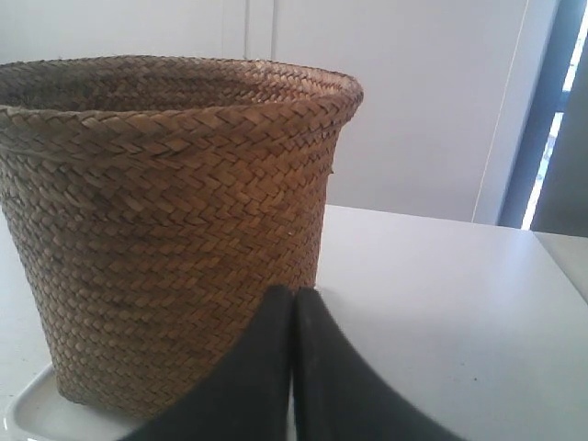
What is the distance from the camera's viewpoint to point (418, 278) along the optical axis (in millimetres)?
542

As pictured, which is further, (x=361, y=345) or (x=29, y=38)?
(x=29, y=38)

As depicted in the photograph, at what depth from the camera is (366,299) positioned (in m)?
0.496

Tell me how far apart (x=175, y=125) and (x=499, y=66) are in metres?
0.803

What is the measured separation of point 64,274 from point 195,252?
0.083 m

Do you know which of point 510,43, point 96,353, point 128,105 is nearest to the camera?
point 96,353

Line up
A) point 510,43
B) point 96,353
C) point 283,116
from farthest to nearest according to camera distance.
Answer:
point 510,43
point 96,353
point 283,116

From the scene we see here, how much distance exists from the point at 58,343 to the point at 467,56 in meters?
0.811

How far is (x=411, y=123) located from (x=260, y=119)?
2.494 feet

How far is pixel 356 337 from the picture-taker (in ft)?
1.426

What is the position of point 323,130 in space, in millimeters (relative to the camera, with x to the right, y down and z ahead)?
(17, -40, 252)

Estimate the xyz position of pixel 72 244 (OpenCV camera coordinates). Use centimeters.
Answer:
(-12.3, 2.5, 25.4)

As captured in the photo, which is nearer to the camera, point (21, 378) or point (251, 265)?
point (251, 265)

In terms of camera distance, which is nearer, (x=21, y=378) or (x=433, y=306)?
(x=21, y=378)

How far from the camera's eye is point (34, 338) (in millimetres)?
417

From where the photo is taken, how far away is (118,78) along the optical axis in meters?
0.403

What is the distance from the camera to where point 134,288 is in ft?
0.867

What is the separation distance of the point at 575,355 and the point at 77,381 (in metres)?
0.428

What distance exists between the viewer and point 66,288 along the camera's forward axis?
0.907 ft

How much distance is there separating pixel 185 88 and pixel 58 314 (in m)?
0.231

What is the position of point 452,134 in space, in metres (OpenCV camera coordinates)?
(0.320, -0.133, 0.913)

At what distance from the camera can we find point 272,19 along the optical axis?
907 millimetres

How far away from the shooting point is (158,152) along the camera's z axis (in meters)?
0.211
